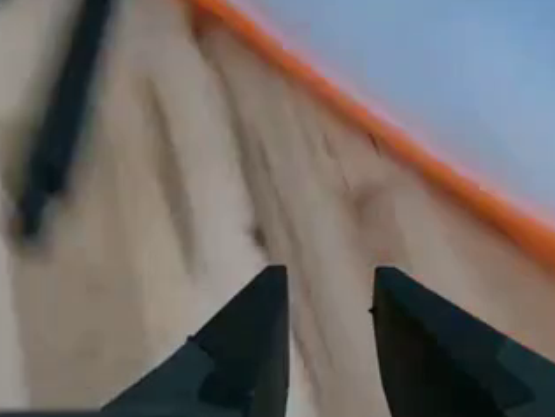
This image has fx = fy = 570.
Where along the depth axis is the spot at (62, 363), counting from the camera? About 198 millimetres
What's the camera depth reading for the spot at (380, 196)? About 256 millimetres
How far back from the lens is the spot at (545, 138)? About 290 millimetres
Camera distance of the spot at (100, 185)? About 229 millimetres
